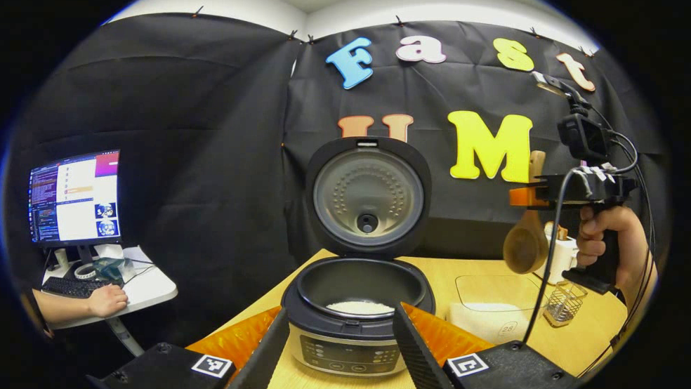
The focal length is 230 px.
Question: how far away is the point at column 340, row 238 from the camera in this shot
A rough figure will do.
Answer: around 15 inches

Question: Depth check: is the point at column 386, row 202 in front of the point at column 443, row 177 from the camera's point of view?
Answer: yes

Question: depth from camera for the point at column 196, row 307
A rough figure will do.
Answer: around 28 inches

